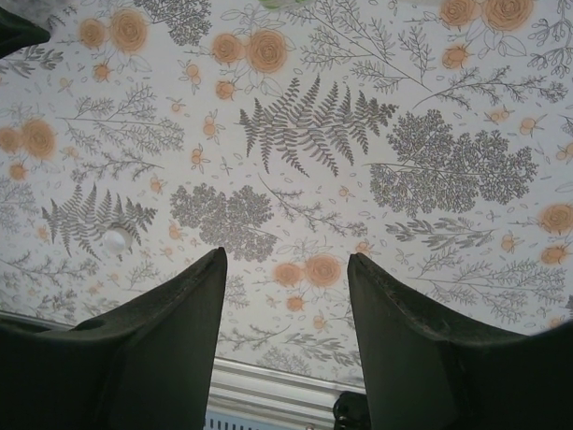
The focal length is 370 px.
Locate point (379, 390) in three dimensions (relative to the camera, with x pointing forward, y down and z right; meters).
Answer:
(0.098, 0.047, 0.025)

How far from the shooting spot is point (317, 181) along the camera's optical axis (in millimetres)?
387

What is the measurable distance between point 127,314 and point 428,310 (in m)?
0.069

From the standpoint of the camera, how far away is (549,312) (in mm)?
384

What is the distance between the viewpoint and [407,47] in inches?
13.13

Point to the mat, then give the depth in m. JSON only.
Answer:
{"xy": [438, 156], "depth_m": 0.357}

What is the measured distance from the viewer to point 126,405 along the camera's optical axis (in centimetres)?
6.4

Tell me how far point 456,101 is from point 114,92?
0.352m

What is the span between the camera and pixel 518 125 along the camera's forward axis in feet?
1.102

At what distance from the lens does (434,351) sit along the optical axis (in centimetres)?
5.9

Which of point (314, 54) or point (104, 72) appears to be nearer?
point (314, 54)

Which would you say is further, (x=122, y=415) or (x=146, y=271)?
(x=146, y=271)

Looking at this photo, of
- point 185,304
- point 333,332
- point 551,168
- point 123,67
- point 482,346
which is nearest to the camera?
point 482,346

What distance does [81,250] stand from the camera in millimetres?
469

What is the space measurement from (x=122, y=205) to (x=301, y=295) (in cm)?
23.7

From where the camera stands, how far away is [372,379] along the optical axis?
10.6 centimetres

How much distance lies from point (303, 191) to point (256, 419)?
32.8 centimetres

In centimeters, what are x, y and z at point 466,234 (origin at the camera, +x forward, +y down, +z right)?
(37.5, 2.0, 18.6)
